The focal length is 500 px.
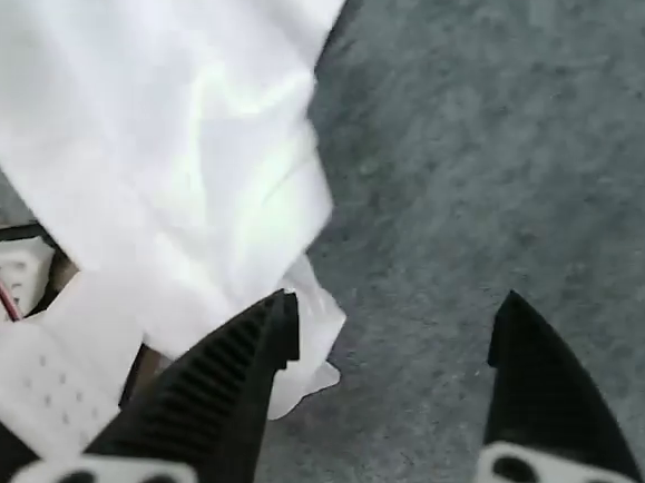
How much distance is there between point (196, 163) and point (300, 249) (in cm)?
5.9

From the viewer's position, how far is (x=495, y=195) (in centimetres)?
22.7

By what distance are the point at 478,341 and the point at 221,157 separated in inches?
6.20

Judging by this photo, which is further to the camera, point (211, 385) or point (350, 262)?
point (350, 262)

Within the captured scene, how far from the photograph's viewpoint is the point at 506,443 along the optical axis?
8.0cm

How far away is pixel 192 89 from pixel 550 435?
0.577ft

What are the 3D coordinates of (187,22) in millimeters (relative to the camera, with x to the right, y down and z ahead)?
(-50, -81, 188)

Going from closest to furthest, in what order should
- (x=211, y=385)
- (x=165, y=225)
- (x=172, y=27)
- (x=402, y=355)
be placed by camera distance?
1. (x=211, y=385)
2. (x=172, y=27)
3. (x=165, y=225)
4. (x=402, y=355)

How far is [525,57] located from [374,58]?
0.060m

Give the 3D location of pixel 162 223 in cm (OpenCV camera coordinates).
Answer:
(-7.1, -0.8, 22.3)

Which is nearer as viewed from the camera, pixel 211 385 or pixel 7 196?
pixel 211 385

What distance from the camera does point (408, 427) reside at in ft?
0.926

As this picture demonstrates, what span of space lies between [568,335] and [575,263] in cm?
4.3

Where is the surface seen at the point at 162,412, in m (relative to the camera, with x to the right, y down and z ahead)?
(-0.028, 0.030, 0.090)

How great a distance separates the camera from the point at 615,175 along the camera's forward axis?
22.6 cm

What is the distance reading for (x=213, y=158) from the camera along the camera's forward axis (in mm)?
214

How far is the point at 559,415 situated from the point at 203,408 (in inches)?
2.44

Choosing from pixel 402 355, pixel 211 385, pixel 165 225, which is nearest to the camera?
pixel 211 385

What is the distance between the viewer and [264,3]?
18.7 centimetres

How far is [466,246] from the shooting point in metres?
0.237

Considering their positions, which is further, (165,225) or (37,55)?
(165,225)

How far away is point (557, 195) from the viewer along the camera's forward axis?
229mm

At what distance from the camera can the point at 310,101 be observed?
207 mm
